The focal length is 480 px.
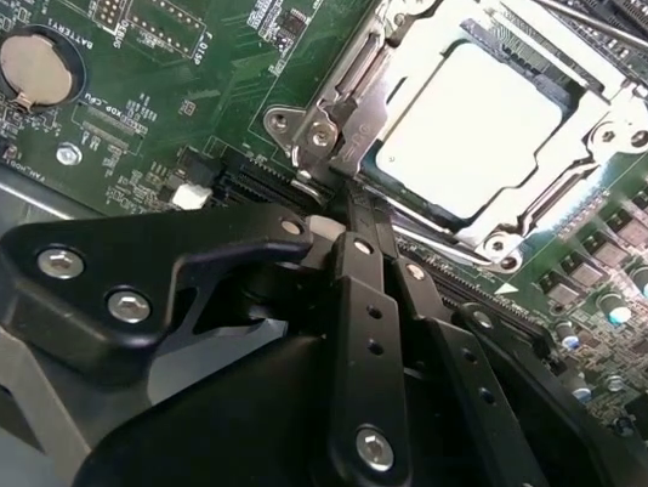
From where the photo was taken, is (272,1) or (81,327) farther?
(272,1)

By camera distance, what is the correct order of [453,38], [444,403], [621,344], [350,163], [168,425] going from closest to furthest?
[168,425] < [444,403] < [453,38] < [350,163] < [621,344]

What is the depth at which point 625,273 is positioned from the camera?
0.173m

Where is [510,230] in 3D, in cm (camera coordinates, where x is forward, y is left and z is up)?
(16.0, -6.2, 0.4)

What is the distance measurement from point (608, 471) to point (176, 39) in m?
0.142

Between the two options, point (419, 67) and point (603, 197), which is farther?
point (603, 197)

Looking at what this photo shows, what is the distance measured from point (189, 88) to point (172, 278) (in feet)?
0.270

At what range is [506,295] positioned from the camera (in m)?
0.180

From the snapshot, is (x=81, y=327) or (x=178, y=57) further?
(x=178, y=57)

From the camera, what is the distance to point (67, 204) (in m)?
0.163

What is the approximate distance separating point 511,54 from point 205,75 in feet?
0.281

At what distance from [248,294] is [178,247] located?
2.4 cm

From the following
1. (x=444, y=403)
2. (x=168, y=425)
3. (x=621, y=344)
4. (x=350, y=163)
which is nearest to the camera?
(x=168, y=425)

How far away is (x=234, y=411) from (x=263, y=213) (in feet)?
0.175

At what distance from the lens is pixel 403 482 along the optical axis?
0.061 metres

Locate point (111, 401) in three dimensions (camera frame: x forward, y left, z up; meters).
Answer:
(0.067, 0.030, -0.022)

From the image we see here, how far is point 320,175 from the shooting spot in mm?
153

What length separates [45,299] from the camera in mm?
65

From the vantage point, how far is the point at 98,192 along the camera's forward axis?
0.162 m

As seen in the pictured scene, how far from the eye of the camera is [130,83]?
0.141 meters

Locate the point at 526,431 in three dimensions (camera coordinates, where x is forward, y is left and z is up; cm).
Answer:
(9.7, -4.1, -3.8)

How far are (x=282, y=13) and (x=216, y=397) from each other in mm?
104

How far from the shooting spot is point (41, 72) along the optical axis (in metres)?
0.135
